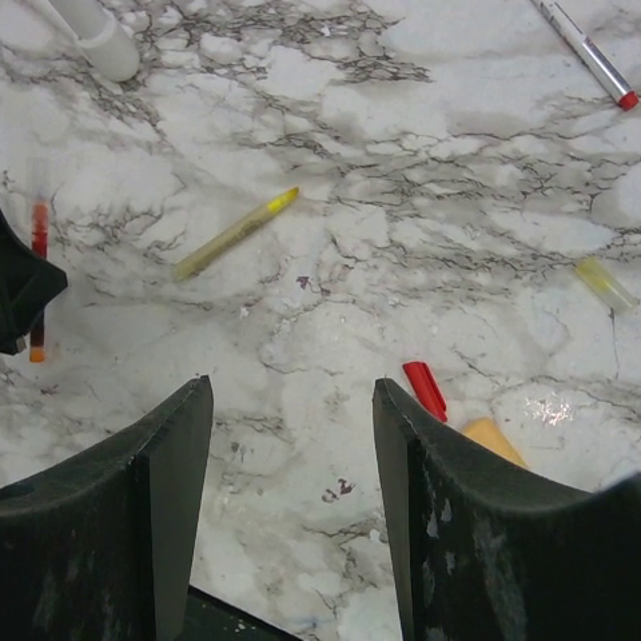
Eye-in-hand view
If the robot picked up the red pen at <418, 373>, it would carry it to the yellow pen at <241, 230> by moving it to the left in the frame.
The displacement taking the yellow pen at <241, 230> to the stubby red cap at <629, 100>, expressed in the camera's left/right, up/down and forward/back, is 0.253 metres to the right, 0.079 metres up and 0.030 metres back.
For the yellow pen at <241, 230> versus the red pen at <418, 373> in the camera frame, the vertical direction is up.
